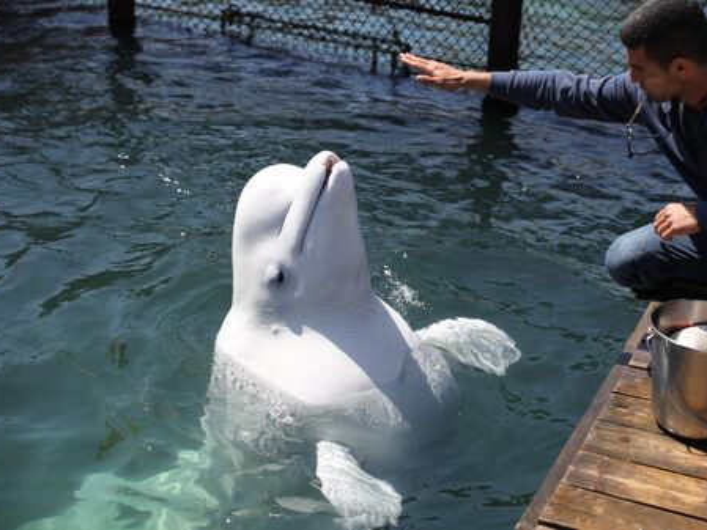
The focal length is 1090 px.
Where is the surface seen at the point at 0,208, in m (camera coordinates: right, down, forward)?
(-2.34, -0.38, 7.39)

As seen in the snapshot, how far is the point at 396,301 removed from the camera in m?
6.40

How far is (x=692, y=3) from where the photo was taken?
3820 millimetres

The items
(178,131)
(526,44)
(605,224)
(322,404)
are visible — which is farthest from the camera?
(526,44)

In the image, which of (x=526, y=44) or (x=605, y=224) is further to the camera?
(x=526, y=44)

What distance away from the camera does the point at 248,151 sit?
28.1 feet

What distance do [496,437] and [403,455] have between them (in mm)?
649

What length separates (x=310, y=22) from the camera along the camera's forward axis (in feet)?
41.2

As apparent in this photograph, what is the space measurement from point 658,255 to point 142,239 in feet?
11.9

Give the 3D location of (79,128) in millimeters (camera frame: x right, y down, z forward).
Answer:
(-2210, -1106, 8942)

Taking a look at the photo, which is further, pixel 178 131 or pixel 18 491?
pixel 178 131

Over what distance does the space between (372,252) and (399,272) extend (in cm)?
31

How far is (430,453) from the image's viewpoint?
4.72 m

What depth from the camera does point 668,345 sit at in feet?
12.4

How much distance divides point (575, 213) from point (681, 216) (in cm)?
386

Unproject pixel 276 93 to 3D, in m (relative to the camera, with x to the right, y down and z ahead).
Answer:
(-0.71, -1.58, 10.13)

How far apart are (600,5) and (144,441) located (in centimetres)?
1138

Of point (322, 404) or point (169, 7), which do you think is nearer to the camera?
point (322, 404)

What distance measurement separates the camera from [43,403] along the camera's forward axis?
5.42 metres

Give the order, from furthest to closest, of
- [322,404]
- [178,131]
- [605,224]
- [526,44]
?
[526,44], [178,131], [605,224], [322,404]

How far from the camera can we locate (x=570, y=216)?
25.1 ft

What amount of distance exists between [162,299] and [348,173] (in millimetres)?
2198

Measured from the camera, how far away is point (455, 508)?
4.58 metres
